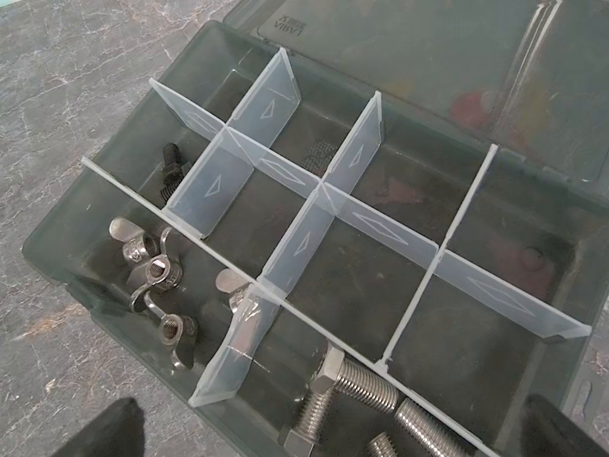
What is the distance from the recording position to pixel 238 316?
8.04 inches

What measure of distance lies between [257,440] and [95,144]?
10.19 inches

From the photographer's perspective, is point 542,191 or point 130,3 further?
point 130,3

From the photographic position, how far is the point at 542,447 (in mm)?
85

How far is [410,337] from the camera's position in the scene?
9.23 inches

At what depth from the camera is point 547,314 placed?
0.18 metres

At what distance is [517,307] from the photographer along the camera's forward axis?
0.20 m

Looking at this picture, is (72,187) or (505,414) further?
(72,187)

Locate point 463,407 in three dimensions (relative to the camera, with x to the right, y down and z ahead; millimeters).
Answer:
(89, 92, 218)

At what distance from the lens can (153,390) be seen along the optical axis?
0.26m

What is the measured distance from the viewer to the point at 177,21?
1.197 feet

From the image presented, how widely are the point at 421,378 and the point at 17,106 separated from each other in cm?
40.6

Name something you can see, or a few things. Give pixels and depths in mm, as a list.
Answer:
- box lid [478,49]: 286 mm
- organizer box [49,255]: 267 mm

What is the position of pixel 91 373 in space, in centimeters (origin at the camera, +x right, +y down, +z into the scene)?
(-13.9, 8.8, 27.6)

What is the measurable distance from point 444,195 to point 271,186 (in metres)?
0.12

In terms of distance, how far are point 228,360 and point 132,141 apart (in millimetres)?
163

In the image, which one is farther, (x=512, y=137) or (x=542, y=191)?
(x=512, y=137)

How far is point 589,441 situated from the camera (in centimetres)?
7.4
